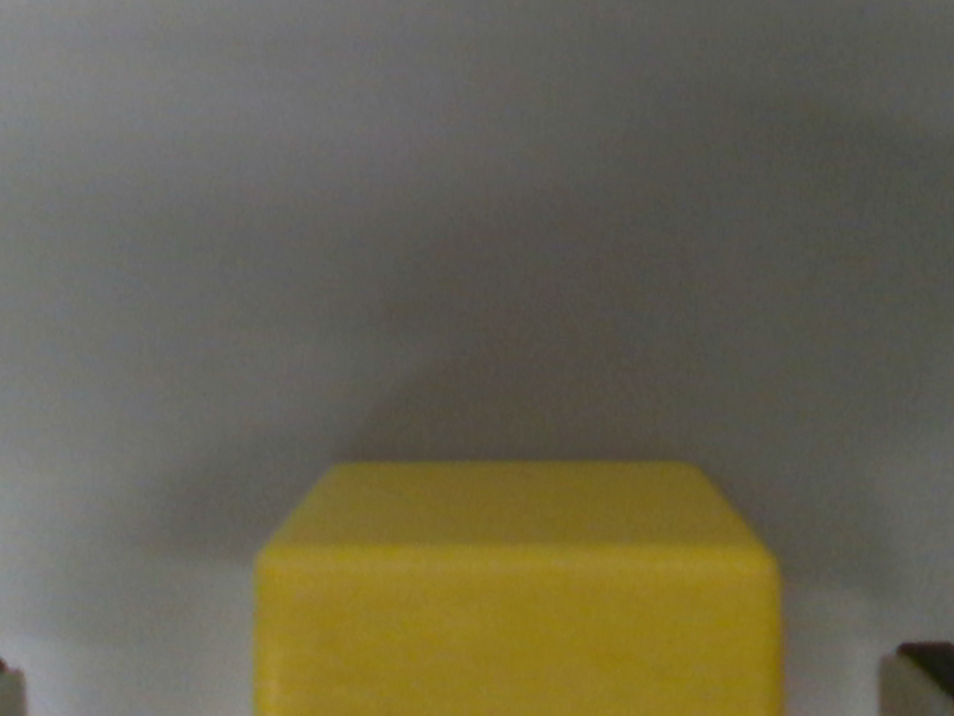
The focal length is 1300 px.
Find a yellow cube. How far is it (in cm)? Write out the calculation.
Position in the image: (532, 588)
Edge pixels: (258, 590), (777, 590)
Span in pixels = 777 - 258 = 519 px
Actual span ≈ 4.3 cm
Depth = focal length * actual span / span in pixels = 1300 * 4.3 / 519 = 10.8 cm
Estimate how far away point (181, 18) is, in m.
0.150
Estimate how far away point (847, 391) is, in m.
0.148
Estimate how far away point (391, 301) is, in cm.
15.0
